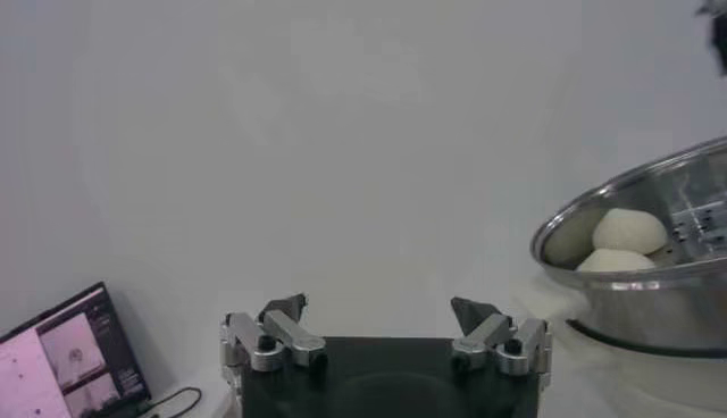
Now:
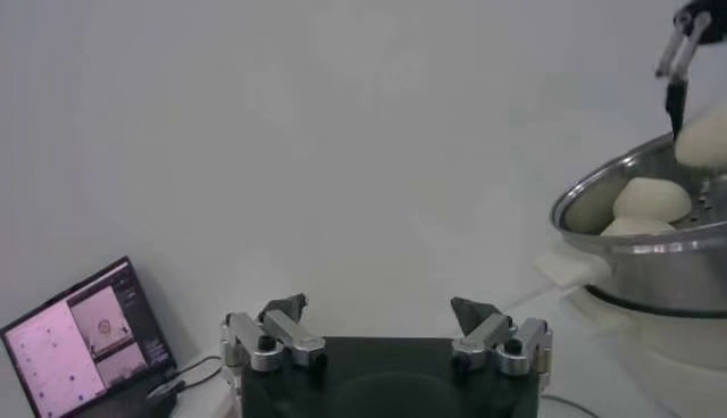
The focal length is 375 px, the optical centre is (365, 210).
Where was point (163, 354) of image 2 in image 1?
[137, 385]
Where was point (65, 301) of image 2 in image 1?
[34, 329]
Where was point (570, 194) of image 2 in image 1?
[550, 225]
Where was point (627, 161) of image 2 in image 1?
[605, 192]
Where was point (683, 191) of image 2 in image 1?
[658, 222]
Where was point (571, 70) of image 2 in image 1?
[551, 101]
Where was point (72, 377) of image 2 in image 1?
[37, 411]
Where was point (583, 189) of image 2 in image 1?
[562, 219]
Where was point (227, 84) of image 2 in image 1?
[212, 109]
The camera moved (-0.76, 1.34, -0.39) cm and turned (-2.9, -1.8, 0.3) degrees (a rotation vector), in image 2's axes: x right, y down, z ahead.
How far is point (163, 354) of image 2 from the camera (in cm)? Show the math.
Same point in image 1: (137, 385)
Lens distortion: small
Corrected for the turn = (137, 385) rotated by (2.9, 1.8, -0.3) degrees = (158, 361)
Disparity in y = 361 - 354 = 7 px, too small to triangulate
Depth ≈ 77.4 cm
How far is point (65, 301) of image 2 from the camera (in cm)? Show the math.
Same point in image 1: (34, 329)
Lens distortion: small
Corrected for the turn = (34, 329) rotated by (2.9, 1.8, -0.3) degrees = (59, 307)
Disparity in x = 59 - 65 = -6 px, too small to triangulate
Depth ≈ 80.2 cm
